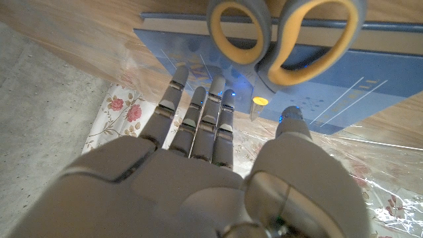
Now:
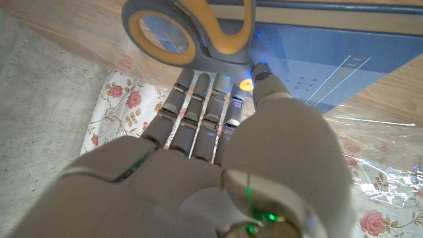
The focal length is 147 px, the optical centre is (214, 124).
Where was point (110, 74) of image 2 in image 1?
[111, 87]
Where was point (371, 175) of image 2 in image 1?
[382, 197]
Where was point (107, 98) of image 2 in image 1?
[107, 111]
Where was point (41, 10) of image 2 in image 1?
[44, 26]
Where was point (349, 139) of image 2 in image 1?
[358, 161]
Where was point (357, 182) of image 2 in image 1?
[369, 207]
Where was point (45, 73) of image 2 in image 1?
[47, 86]
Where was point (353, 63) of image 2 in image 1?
[366, 86]
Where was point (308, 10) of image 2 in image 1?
[315, 29]
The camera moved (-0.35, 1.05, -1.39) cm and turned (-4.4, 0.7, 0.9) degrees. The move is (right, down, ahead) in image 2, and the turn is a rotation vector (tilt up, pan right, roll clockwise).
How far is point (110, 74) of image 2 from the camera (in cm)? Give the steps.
Same point in image 1: (111, 87)
Lens distortion: small
With the camera's turn undone = (111, 87) rotated by (4.4, -0.7, -0.9) degrees = (105, 76)
Shift in x = 105 - 110 = -5 px, too small to triangulate
Estimated depth ≈ 58.9 cm
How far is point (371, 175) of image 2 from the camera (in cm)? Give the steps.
Same point in image 1: (382, 197)
Lens distortion: small, but non-square pixels can throw off triangulation
Estimated depth ≈ 52.6 cm
